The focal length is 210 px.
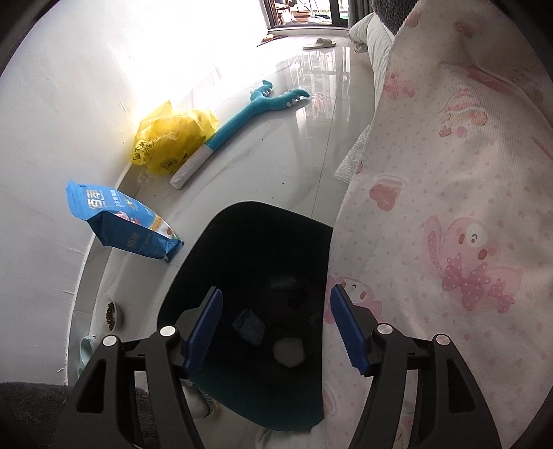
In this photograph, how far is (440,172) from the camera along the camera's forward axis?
0.11 m

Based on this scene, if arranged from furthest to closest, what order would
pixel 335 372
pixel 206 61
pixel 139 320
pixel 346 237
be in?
pixel 206 61, pixel 139 320, pixel 346 237, pixel 335 372

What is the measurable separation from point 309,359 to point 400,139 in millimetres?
410

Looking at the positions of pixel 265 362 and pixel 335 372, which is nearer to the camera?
pixel 335 372

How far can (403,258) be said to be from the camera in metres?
0.13

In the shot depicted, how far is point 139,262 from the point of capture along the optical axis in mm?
597

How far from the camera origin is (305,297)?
43.6 cm

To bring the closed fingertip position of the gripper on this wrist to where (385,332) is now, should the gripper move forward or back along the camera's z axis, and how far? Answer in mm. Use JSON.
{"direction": "back", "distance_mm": 58}

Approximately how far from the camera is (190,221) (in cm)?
61.5

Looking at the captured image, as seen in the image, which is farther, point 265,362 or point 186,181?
point 186,181

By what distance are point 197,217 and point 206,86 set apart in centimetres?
84.4

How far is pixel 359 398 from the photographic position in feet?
0.34

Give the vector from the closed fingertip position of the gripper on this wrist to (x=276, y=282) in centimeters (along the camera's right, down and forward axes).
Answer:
(0.1, 7.2, 33.5)

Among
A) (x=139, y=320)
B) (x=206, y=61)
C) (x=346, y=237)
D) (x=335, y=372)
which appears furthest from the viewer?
(x=206, y=61)

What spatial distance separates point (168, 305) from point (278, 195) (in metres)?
0.44

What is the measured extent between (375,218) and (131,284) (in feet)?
2.35

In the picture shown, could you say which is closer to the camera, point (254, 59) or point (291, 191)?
point (291, 191)

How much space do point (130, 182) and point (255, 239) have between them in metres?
0.70

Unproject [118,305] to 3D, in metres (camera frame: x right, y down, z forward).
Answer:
(-0.540, 0.249, 0.551)

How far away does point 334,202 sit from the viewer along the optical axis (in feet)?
1.79

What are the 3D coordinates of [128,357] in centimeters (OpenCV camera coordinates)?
(-5.9, 4.9, 5.8)

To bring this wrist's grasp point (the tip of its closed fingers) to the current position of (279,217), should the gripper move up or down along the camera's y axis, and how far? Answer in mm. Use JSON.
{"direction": "up", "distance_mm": 54}

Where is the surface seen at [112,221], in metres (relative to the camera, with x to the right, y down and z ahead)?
(-0.355, -0.026, 0.362)

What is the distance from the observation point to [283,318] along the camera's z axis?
428mm

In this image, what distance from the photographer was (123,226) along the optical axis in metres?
0.40

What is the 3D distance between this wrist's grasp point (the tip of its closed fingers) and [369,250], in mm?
89

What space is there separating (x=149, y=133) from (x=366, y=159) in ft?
2.48
